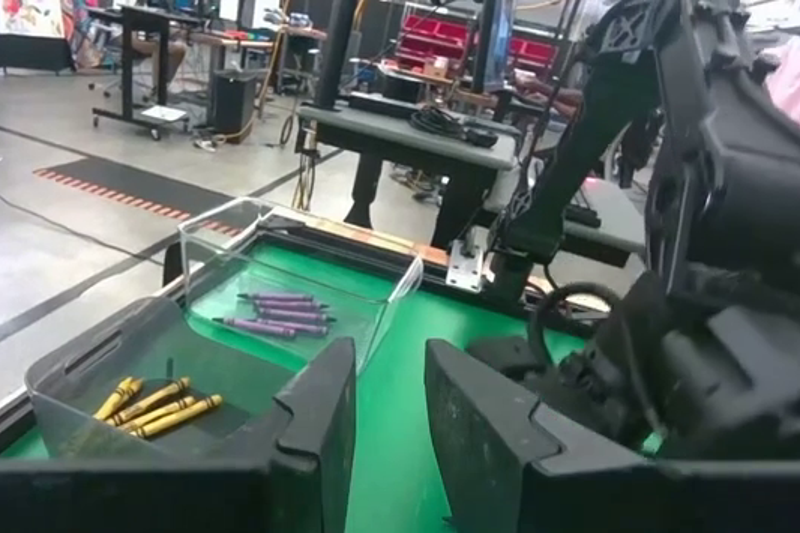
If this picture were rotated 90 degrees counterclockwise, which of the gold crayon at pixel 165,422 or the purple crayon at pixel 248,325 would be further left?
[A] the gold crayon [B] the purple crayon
[B] the purple crayon
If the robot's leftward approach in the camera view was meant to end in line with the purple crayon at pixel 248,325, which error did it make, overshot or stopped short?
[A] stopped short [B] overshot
[A] stopped short
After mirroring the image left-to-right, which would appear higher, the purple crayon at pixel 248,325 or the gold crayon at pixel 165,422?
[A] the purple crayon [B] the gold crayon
[A] the purple crayon
